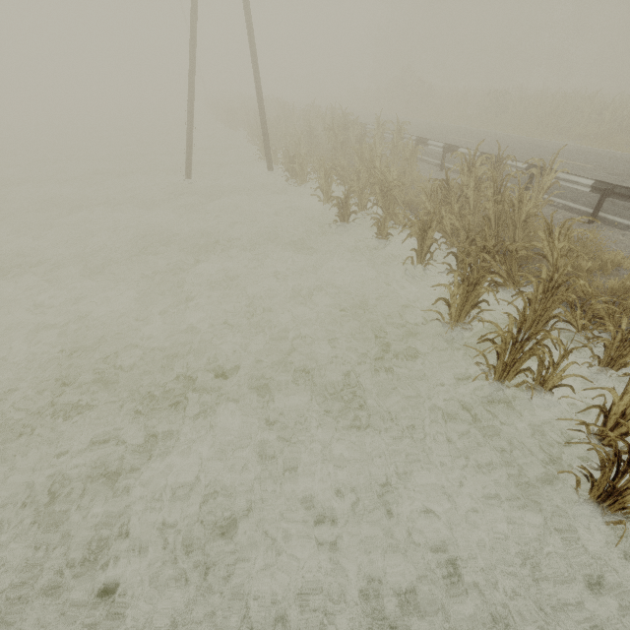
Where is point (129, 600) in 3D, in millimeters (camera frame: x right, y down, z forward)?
(-1901, 2929, 3227)

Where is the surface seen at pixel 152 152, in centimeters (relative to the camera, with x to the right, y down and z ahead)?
(-1190, -1190, 2300)

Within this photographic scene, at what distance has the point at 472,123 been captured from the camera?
21.9 meters

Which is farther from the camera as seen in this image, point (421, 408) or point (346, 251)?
point (346, 251)

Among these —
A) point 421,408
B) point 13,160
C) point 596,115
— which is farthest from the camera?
point 13,160

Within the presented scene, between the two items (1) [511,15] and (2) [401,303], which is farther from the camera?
(1) [511,15]

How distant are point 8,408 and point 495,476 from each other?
24.7ft

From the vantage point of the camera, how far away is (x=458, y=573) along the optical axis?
3281 millimetres

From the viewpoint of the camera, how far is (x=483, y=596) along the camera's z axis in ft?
10.3

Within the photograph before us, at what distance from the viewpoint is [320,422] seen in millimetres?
4766

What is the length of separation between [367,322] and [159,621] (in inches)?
206

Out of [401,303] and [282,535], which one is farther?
[401,303]

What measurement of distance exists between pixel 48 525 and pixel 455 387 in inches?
231

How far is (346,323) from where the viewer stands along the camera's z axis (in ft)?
21.7

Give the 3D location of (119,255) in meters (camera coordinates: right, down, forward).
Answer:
(-6.00, -1.83, 9.67)

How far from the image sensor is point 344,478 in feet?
13.4

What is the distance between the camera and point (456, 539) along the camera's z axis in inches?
138

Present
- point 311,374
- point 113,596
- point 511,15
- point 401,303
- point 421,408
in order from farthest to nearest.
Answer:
point 511,15 > point 401,303 > point 311,374 > point 421,408 > point 113,596

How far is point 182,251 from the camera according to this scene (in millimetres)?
9734

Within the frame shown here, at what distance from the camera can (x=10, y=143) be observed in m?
30.7
